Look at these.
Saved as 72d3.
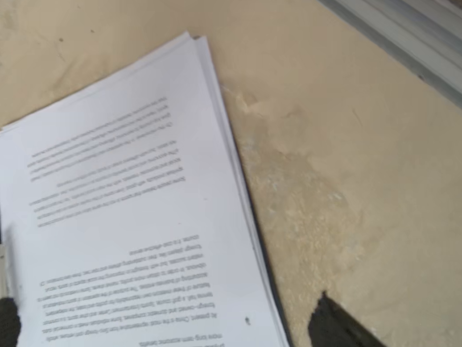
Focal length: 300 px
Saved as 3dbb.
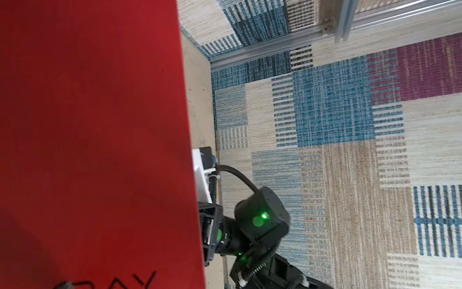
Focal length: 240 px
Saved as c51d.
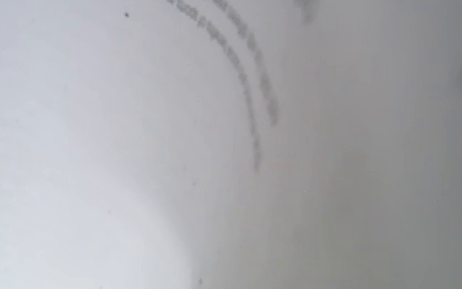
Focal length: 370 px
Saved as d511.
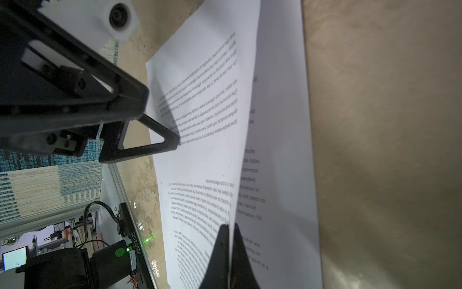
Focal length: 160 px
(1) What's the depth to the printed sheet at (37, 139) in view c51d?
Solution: 5.2 inches.
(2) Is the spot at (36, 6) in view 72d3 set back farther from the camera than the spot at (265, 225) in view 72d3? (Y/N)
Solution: Y
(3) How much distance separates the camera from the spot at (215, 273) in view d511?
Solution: Looks like 2.4 inches.
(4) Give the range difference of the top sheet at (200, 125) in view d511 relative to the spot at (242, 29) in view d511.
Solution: by 1.8 inches
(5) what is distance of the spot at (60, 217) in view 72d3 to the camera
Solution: 9.1 inches, roughly.
